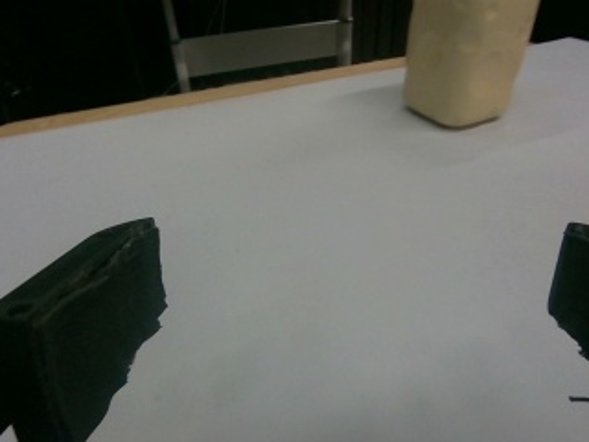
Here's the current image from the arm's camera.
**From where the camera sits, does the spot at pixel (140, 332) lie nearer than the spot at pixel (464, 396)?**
Yep

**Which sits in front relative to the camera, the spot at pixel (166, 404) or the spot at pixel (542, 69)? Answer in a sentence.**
The spot at pixel (166, 404) is in front.

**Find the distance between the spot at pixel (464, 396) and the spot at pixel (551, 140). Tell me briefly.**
approx 27.5 cm

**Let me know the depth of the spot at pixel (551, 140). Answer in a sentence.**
I'd estimate 33.7 cm.

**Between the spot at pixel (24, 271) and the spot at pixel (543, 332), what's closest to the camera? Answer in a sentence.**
It's the spot at pixel (543, 332).

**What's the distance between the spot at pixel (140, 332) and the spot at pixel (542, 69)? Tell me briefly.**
Approximately 57.5 cm.

